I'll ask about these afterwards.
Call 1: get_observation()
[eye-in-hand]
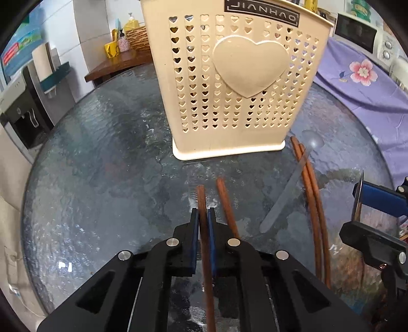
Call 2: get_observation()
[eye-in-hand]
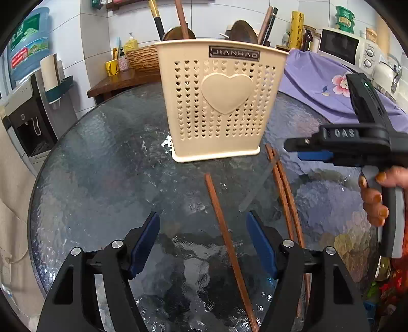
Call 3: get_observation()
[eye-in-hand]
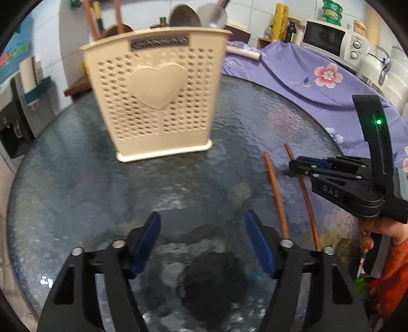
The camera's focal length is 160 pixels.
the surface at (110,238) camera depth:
130 mm.
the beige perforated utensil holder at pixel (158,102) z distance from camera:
145 mm.
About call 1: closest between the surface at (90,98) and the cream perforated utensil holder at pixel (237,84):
The cream perforated utensil holder at pixel (237,84).
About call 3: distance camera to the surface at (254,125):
279 mm.
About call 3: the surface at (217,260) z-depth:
130 mm.
